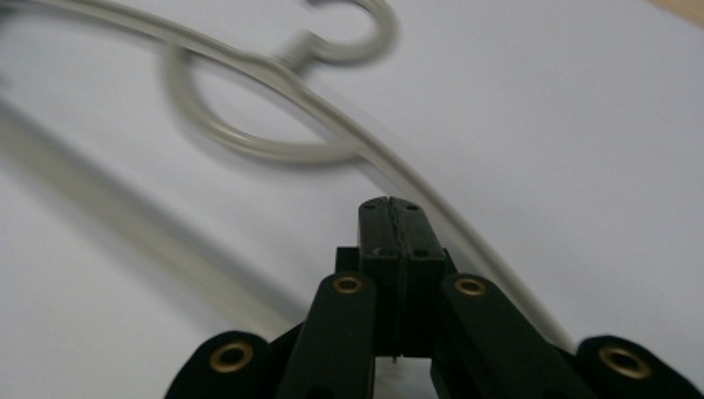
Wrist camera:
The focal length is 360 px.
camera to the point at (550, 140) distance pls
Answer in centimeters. 18.3 cm
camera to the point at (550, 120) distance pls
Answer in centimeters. 18.9 cm
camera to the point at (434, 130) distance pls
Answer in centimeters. 18.3 cm
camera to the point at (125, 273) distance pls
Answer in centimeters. 14.3 cm
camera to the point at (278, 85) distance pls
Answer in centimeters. 18.9 cm
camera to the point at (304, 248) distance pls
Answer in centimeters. 15.2 cm
